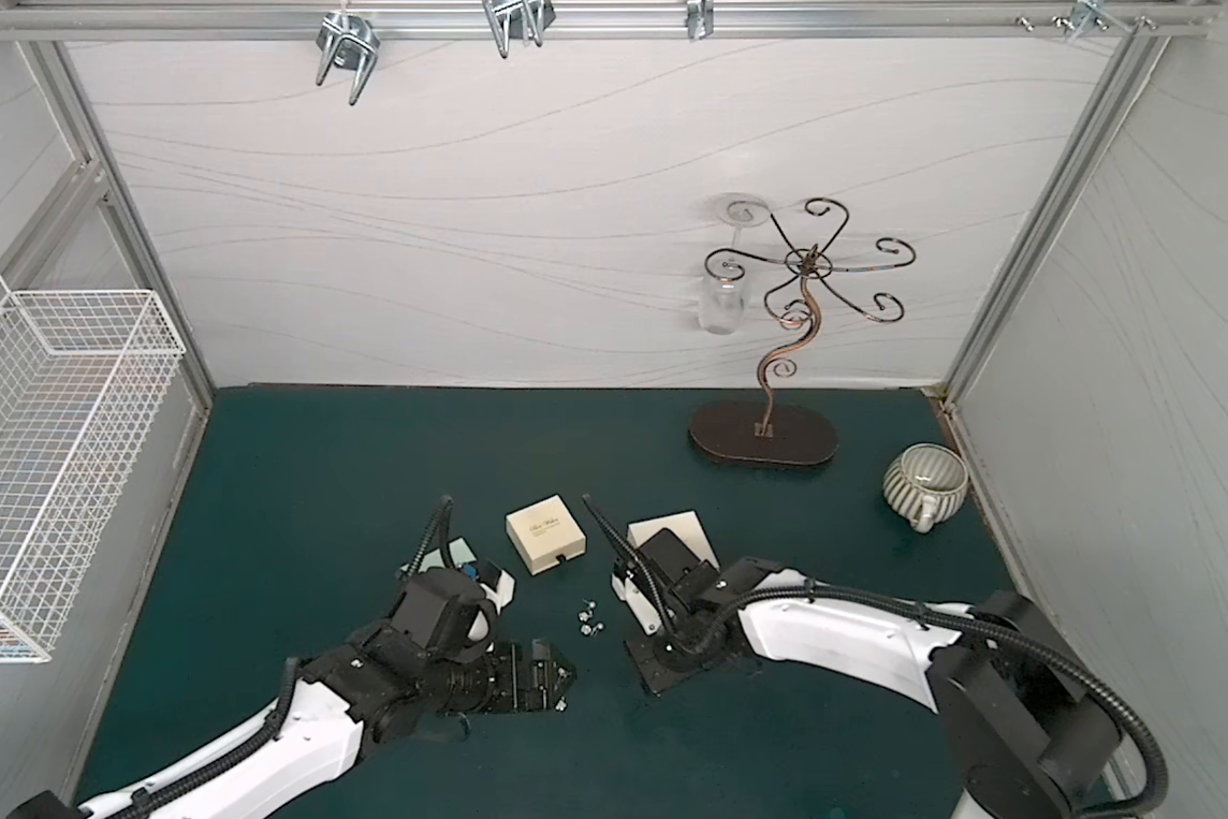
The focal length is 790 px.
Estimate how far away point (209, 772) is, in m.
0.48
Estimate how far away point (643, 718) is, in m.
0.91
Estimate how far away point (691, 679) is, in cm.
82.4
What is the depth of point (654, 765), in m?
0.87
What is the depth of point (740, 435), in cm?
117.2
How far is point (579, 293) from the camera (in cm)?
118.7
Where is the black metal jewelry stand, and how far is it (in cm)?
(763, 432), 116.9 cm
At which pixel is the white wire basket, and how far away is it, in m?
(50, 408), 0.772 m
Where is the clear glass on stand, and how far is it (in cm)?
(720, 303), 106.1 cm
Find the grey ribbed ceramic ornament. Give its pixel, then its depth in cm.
(929, 482), 111.0 cm
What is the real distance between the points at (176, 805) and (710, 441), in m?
0.88
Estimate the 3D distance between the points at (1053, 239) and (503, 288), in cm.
74.5
